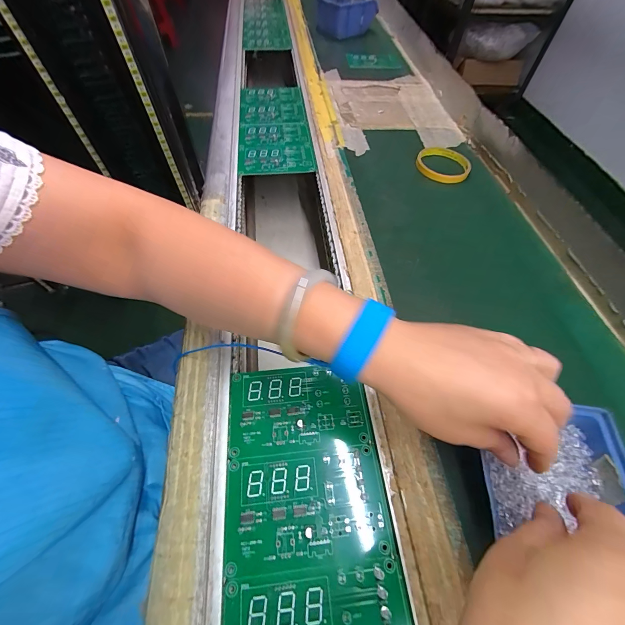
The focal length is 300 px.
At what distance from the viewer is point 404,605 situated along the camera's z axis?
0.660 feet

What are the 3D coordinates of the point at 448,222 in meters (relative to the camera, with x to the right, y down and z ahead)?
(0.184, -0.121, 0.405)

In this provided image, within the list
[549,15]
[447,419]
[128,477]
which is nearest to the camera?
[447,419]

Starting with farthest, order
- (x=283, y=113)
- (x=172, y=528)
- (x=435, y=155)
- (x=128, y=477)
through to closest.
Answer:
(x=283, y=113) → (x=435, y=155) → (x=128, y=477) → (x=172, y=528)

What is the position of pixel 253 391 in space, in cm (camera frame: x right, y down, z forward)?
(-5.5, 7.4, 27.9)

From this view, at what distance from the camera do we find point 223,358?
29.0 cm

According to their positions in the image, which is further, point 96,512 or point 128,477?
point 128,477

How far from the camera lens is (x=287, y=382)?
0.284 m

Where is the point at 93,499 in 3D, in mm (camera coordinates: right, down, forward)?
(-159, 136, 218)

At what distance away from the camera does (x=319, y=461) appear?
0.817 ft

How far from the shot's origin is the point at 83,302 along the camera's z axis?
898 millimetres

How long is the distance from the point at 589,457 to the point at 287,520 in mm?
234

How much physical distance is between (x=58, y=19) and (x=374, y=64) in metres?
0.770

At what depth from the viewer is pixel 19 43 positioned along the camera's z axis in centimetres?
54.4

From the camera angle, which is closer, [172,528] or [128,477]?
[172,528]

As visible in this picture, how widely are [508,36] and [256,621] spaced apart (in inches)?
115.02

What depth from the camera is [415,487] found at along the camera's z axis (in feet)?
0.760

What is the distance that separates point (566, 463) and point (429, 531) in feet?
0.387

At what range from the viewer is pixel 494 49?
78.28 inches

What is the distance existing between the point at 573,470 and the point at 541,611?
0.161 meters

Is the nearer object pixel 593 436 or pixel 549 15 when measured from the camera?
pixel 593 436

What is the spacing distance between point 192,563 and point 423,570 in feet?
0.518

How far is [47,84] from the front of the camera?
0.599m
